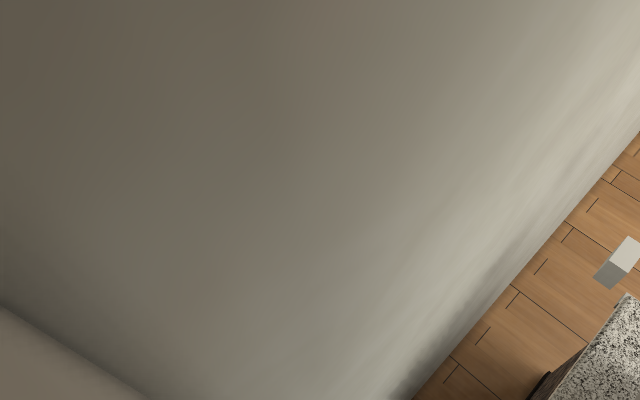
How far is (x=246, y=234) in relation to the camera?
37.1 centimetres

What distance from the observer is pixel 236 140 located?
0.297 metres

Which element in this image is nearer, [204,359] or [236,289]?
[236,289]

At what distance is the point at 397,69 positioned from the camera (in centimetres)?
39.0

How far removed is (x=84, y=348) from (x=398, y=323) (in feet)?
2.643

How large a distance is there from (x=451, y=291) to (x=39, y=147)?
1.238 metres

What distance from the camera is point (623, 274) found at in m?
1.463

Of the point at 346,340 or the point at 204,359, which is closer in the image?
the point at 204,359

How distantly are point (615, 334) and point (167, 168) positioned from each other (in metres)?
1.931

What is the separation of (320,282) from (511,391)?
244.0 cm

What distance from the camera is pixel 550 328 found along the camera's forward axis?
2.793m

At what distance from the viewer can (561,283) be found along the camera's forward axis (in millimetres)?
2912

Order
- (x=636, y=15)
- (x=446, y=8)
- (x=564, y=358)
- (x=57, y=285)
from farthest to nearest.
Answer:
1. (x=564, y=358)
2. (x=636, y=15)
3. (x=446, y=8)
4. (x=57, y=285)

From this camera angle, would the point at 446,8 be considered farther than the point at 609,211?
No

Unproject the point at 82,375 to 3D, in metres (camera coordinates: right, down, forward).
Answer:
(-0.118, 0.087, 0.274)

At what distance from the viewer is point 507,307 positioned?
286.1cm

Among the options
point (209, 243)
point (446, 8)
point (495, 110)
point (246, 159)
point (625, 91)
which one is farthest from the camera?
point (625, 91)

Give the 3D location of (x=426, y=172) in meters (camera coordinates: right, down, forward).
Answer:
(0.114, -0.030, 0.592)

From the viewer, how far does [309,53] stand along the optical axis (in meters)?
0.299

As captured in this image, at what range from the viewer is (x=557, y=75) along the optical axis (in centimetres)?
77.8

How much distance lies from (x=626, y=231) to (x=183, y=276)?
323.6 cm

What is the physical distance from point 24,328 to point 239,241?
149 mm

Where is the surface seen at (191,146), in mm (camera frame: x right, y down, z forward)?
(-63, -26, 272)
